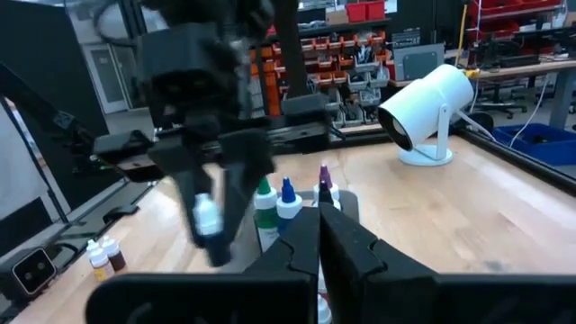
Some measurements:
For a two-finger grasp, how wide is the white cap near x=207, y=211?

approx. 1.6 centimetres

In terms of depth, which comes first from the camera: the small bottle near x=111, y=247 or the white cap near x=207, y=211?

the white cap

